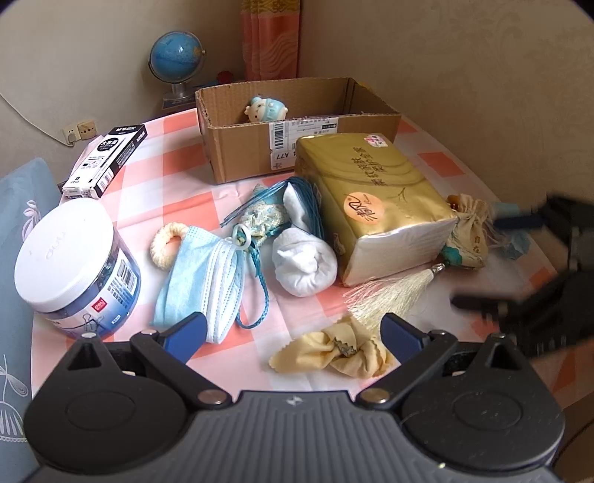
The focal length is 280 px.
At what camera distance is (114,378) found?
0.192ft

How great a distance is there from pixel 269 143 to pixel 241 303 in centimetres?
16.0

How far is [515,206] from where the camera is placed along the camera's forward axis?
0.823ft

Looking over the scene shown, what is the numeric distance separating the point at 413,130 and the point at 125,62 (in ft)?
3.754

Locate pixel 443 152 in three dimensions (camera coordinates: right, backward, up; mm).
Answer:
(233, -364, 151)

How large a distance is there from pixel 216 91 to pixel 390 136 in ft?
0.774

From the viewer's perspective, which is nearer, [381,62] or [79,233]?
[79,233]

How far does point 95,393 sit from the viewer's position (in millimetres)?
50

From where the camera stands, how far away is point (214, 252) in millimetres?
191

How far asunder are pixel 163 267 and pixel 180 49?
941 mm

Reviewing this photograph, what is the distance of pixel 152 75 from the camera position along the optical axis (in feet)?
2.946

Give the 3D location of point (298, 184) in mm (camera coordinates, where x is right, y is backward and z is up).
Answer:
(4, -238, 57)

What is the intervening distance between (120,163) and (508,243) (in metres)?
0.489

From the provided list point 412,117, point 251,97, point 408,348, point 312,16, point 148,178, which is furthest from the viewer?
point 312,16

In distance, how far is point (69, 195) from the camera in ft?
0.888

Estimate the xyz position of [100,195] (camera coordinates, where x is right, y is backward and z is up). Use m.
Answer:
(-0.241, -0.279, 0.068)

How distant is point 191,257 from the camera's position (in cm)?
19.0

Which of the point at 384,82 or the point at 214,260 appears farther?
the point at 384,82

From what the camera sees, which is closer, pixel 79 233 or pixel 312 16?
pixel 79 233

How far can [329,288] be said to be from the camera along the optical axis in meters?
0.217

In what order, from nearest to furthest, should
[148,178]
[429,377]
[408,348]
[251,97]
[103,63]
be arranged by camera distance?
[429,377], [408,348], [148,178], [251,97], [103,63]

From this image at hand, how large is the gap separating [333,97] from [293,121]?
0.578 ft

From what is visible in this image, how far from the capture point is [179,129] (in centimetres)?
37.4
